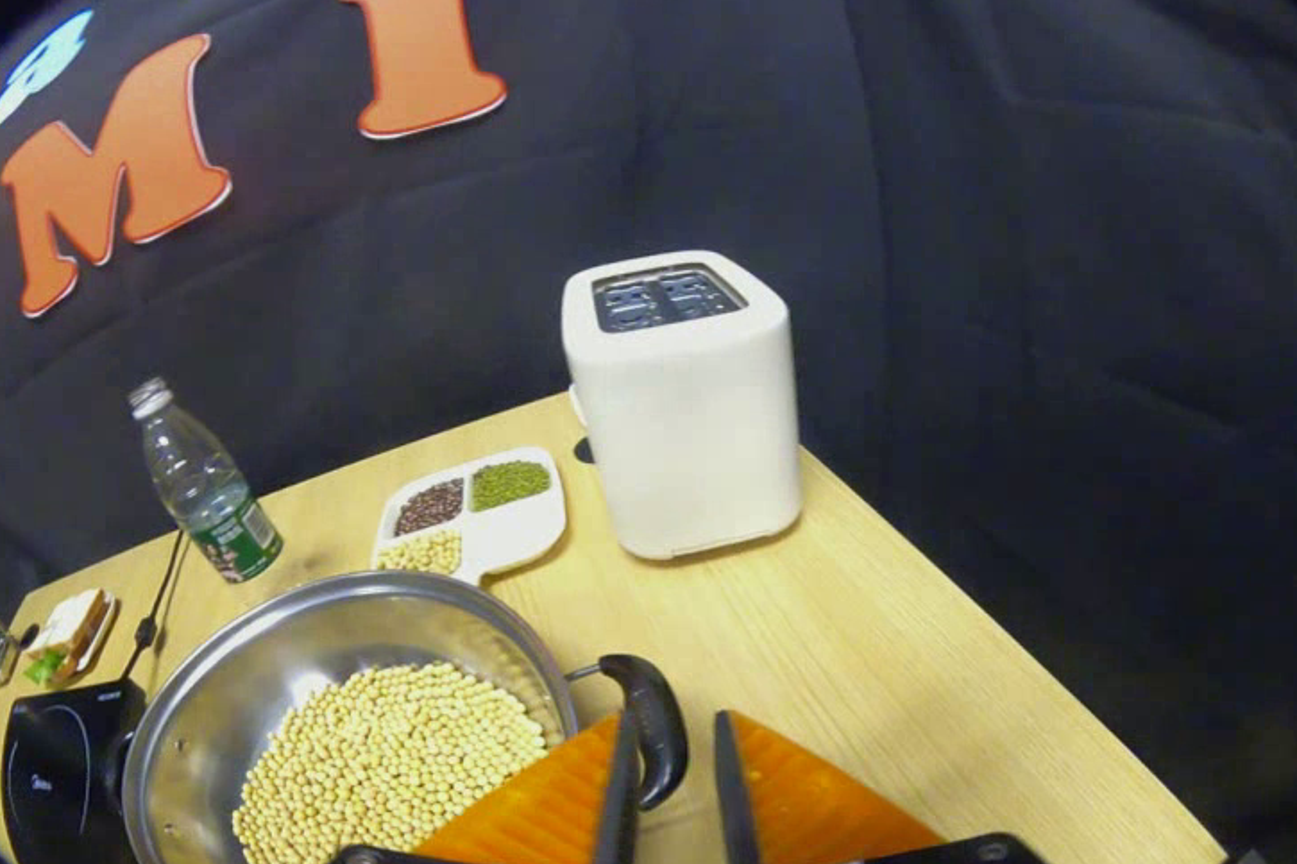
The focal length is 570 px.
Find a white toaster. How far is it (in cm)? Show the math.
Pixel: (675, 326)
Endpoints: (579, 418), (793, 386)
Size in pixels = √((793 - 579)² + (418 - 386)²) = 216 px
Physical size ≈ 11.6 cm
Distance = focal length · physical size / size in pixels = 570 · 11.6 / 216 = 30.6 cm
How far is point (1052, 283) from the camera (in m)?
0.508
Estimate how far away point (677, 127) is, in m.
0.585
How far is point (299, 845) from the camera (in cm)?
18.4
